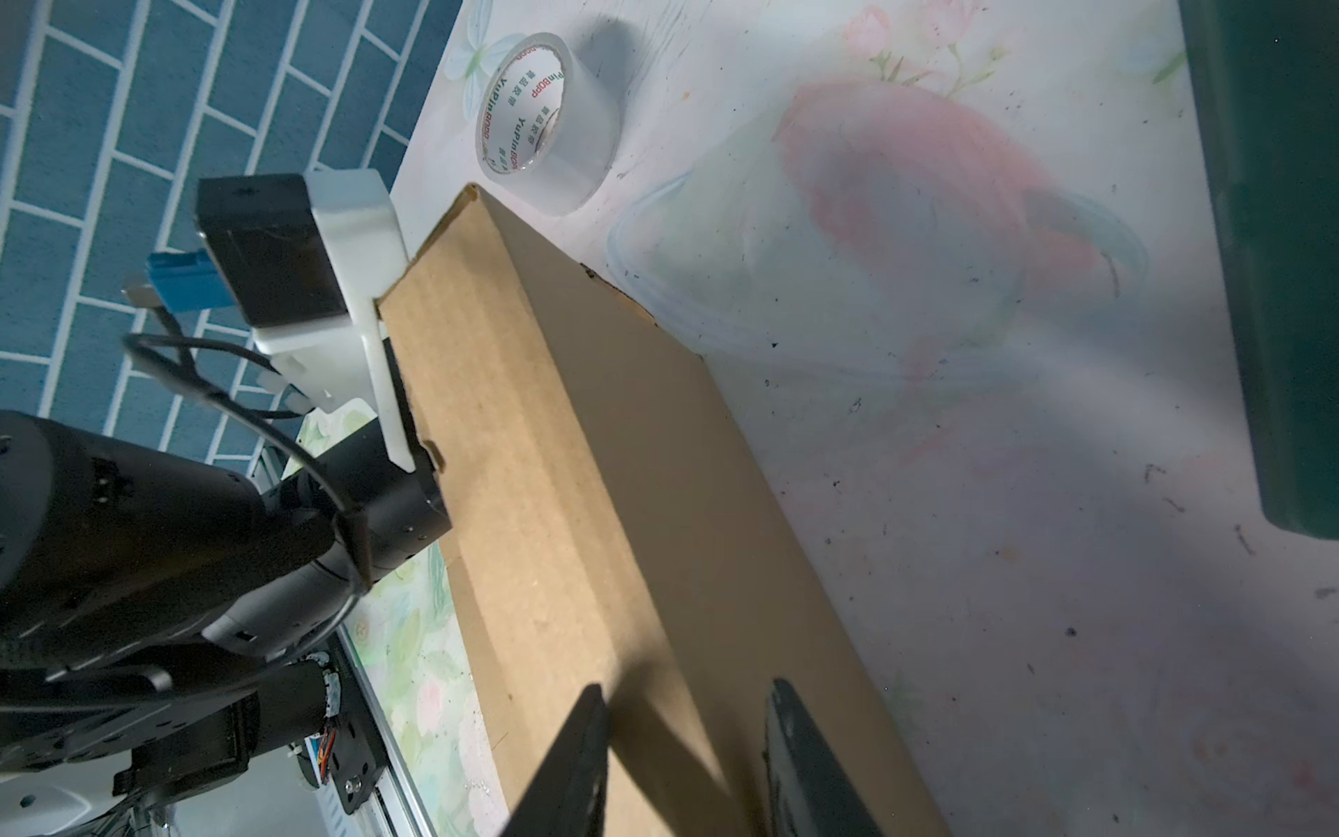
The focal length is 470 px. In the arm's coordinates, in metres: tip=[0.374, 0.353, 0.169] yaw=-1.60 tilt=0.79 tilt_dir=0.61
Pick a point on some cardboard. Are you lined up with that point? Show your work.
Cardboard: pixel (630, 573)
Where the gripper would land if it went straight down: (676, 708)
Offset right in the image: about -0.010 m
Offset up in the image: about 0.025 m
Image right, in the arm's axes = (cos(yaw), sin(yaw)) = (cos(-1.60), sin(-1.60)) = (-0.029, -1.000)
Image up, in the arm's axes = (-sin(yaw), cos(yaw)) = (1.000, -0.029)
Move = offset right * image right + offset up * image up = -0.010 * (-0.029, -1.000) + 0.025 * (1.000, -0.029) = (0.025, 0.009) m
Goal = tip + move = (0.374, 0.353) + (0.025, 0.009) = (0.399, 0.362) m
Length of the move = sqrt(0.025^2 + 0.009^2) = 0.027 m
Lined up (within 0.02 m)? 0.027 >= 0.02, so no
